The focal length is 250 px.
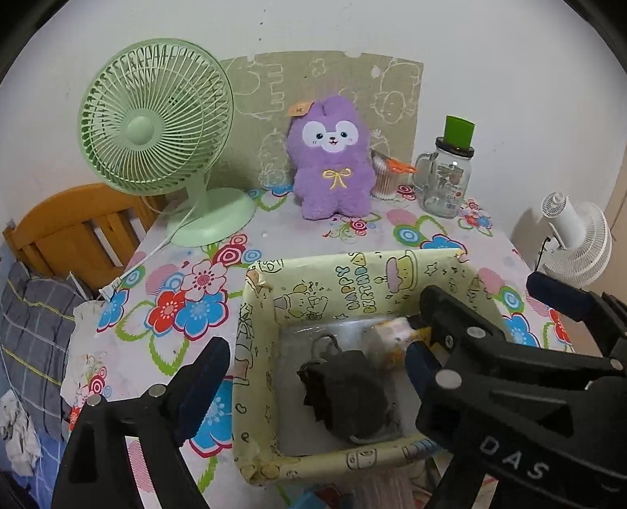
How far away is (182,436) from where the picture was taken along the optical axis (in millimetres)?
57

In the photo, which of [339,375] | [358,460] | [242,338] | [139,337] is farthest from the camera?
[139,337]

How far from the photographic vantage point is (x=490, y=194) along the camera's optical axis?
21.03 inches

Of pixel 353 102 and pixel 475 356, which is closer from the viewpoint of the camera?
pixel 475 356

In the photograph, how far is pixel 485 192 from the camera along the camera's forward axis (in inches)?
20.92

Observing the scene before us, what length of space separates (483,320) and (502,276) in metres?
0.329

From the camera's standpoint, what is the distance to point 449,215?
409 millimetres

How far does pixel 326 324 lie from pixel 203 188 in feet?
1.012

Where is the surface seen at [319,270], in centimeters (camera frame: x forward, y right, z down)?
(20.0, 0.5, 1.3)

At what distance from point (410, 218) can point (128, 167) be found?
0.443 meters

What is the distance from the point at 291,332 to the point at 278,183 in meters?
0.361

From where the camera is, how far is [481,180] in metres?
0.509

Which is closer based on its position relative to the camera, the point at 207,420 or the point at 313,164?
the point at 207,420

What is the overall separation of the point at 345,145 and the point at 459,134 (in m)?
0.195

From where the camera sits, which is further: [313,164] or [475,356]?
[313,164]

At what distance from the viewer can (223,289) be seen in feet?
1.002

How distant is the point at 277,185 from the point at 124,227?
1.371 ft

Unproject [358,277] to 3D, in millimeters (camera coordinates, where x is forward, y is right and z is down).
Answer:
(209, 38, 20)

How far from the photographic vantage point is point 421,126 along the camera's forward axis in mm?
432

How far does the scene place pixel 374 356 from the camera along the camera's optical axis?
19.7 centimetres

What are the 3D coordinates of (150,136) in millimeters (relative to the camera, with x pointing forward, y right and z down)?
(213, -183, -137)

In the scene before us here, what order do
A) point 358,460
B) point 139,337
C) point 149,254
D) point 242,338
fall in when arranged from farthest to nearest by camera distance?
point 149,254 → point 139,337 → point 242,338 → point 358,460

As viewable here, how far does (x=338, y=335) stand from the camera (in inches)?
9.35
